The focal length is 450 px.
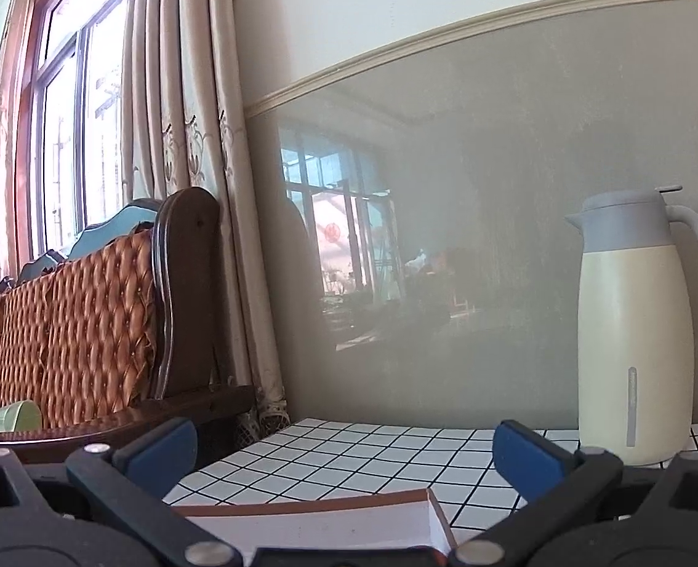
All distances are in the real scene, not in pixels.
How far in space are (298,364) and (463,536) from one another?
47.7cm

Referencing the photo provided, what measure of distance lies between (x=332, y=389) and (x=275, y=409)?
0.107 meters

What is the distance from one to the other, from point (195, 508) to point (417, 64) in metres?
0.625

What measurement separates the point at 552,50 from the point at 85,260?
2.961 feet

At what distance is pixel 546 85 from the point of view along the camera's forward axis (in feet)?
1.713

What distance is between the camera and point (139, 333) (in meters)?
0.659

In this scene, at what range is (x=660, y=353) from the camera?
1.162 feet

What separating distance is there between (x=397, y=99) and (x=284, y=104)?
8.48 inches

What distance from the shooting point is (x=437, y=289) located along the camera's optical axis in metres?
0.622

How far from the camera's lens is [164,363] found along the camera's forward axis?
648 millimetres

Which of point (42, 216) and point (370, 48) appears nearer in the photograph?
point (370, 48)

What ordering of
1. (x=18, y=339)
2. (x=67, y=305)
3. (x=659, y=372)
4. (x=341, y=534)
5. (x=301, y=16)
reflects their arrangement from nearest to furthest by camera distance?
1. (x=341, y=534)
2. (x=659, y=372)
3. (x=301, y=16)
4. (x=67, y=305)
5. (x=18, y=339)

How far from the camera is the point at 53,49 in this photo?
1628 millimetres

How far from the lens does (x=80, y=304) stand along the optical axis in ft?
2.646

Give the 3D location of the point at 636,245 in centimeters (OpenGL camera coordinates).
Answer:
(26.8, 4.0, -37.0)

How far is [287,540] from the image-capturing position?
1.063 feet

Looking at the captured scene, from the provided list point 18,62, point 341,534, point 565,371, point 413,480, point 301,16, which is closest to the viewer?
point 341,534

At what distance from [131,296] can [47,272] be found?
535mm

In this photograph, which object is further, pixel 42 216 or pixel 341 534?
pixel 42 216

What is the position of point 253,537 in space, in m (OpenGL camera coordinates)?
(-0.078, -0.204, -0.325)

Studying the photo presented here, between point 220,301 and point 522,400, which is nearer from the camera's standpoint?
point 522,400

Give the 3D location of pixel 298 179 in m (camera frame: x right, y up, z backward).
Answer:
(-0.082, 0.172, -0.739)

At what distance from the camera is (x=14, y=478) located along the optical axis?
62mm
